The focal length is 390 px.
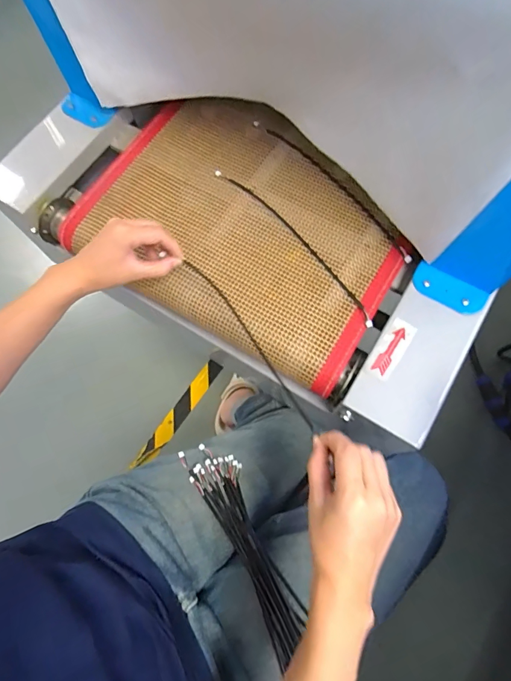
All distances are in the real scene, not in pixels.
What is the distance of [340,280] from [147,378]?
84.5cm

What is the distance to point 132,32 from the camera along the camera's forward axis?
0.414 m

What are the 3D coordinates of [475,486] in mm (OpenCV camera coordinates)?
(493, 326, 875)

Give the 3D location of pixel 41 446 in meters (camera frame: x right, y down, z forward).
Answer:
(-0.605, 0.301, 1.108)

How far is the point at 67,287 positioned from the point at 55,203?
0.189 m

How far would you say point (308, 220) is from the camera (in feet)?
1.590

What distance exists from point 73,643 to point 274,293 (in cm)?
36.2

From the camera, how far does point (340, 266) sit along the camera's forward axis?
1.515 feet

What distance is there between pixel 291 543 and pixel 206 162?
483mm

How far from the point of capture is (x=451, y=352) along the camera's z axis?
0.410 m

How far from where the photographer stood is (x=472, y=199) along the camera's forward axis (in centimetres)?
33.9

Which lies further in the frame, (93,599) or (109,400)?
(109,400)

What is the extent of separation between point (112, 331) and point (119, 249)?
773 mm

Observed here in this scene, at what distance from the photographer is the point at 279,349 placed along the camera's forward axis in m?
0.439

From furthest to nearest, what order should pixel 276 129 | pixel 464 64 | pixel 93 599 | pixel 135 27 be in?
pixel 276 129, pixel 135 27, pixel 93 599, pixel 464 64

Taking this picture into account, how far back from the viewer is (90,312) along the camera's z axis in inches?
42.08

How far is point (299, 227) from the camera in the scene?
0.481m

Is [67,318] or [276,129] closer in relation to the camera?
[276,129]

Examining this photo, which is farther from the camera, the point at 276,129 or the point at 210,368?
the point at 210,368

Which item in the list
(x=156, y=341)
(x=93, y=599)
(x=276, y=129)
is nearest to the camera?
(x=93, y=599)

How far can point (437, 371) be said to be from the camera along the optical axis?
0.404 meters

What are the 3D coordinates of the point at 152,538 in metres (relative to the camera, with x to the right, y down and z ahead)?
(-0.109, 0.209, 0.412)

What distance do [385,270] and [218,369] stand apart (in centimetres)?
62.5
